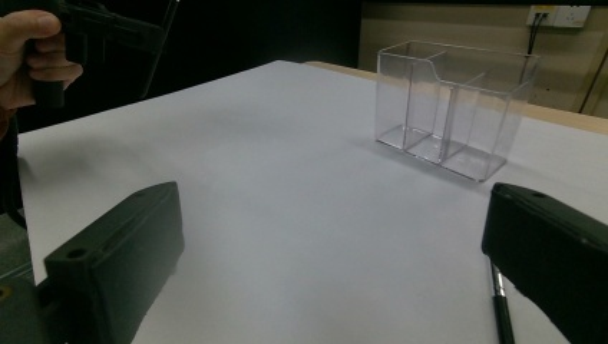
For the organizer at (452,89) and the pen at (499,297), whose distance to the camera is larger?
organizer
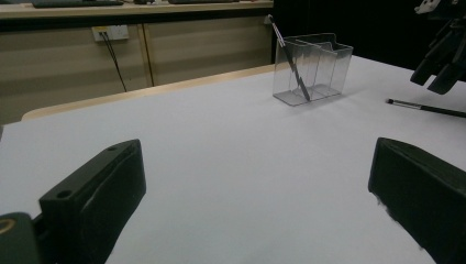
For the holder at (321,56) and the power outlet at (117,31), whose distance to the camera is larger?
power outlet
